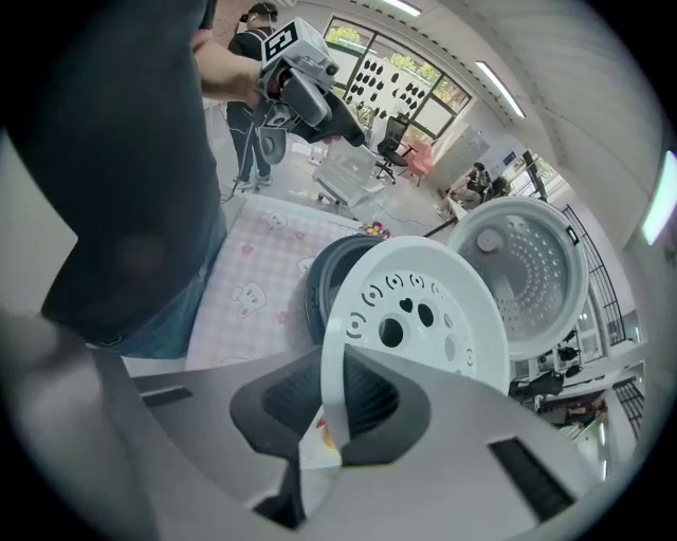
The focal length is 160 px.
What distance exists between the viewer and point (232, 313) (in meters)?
0.341

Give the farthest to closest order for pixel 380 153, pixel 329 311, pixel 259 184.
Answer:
pixel 380 153 > pixel 259 184 > pixel 329 311

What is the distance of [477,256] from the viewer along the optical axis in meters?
0.240

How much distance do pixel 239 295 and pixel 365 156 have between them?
1.096 m

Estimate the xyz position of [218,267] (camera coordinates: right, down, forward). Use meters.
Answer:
(-0.320, -0.003, 0.372)

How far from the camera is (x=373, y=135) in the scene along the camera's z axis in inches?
112.77

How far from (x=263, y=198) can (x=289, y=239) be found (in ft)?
0.680

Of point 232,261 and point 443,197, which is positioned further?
point 443,197

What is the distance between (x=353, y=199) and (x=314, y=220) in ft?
2.766

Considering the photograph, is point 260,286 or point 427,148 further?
point 427,148

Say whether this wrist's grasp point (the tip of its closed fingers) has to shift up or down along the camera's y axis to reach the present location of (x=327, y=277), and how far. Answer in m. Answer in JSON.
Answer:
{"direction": "up", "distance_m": 0.041}

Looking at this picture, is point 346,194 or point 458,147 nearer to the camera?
point 346,194

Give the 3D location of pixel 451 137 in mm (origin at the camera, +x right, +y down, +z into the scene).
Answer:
(2617, -3030, 2594)

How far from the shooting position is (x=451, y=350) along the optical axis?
0.454 ft

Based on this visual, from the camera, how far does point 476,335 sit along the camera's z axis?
0.144 meters

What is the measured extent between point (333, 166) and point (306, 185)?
0.785 m

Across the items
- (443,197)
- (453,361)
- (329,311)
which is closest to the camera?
(453,361)

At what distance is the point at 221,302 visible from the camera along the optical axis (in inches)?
13.42

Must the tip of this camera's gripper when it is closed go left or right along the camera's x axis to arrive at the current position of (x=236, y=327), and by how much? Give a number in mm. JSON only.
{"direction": "left", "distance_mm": 234}

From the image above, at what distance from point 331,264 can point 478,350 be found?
0.224 metres

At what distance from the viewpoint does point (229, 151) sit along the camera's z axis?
168.9cm

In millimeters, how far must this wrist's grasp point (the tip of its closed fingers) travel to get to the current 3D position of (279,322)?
312

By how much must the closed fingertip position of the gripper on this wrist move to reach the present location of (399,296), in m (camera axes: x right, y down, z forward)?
(0.067, -0.026, 0.042)

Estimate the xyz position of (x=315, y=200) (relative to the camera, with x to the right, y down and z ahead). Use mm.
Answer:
(-260, -816, 1801)

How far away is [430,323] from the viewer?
148mm

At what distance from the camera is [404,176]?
3154mm

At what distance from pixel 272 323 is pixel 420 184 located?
424.7cm
